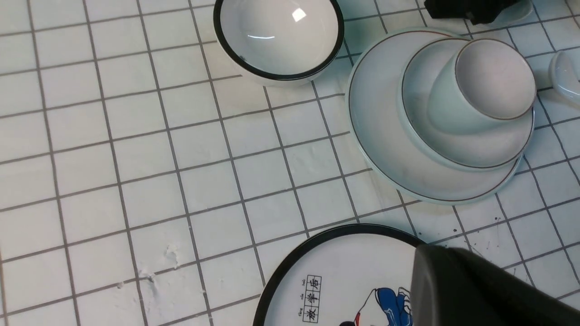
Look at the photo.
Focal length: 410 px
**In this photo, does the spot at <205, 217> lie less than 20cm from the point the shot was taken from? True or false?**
false

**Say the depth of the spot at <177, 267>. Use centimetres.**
33.3cm.

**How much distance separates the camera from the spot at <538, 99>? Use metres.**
Approximately 0.441m.

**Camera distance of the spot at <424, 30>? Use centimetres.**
41.7cm from the camera.

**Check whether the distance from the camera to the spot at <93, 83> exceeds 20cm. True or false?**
true

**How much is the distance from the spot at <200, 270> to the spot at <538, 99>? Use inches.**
15.3in or so.

